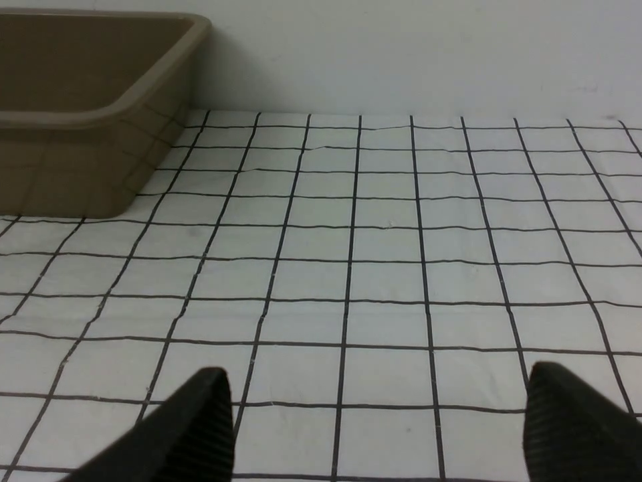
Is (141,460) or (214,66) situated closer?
(141,460)

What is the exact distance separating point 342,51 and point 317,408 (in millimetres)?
355

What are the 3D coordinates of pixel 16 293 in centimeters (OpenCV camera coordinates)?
(-18.5, 3.2, 38.4)

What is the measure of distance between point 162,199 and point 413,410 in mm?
268

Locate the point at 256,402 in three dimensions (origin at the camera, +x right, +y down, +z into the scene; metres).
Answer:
(-0.032, 0.080, 0.302)

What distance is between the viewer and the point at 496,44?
20.57 inches

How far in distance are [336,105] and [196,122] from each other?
0.13 meters

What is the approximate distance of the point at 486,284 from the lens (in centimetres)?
36.5

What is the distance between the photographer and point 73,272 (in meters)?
0.40

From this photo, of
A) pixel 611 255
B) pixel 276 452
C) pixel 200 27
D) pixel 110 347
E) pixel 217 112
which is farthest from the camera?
pixel 217 112

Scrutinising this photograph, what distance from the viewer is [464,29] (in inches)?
20.43

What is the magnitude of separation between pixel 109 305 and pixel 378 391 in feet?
0.57

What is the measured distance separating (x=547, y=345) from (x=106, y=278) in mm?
269

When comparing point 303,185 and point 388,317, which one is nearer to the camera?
point 388,317

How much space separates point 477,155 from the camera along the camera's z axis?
50.1cm

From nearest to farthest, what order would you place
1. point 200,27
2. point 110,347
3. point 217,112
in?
point 110,347 < point 200,27 < point 217,112

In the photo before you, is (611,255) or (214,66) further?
(214,66)

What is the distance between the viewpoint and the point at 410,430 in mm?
282

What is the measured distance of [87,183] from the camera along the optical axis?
42.9 cm

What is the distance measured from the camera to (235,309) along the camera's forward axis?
361 millimetres

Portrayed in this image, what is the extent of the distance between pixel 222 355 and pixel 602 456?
26.6cm

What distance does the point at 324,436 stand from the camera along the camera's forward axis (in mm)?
283

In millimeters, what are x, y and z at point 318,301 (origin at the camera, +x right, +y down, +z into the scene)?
(-1, 36, 362)
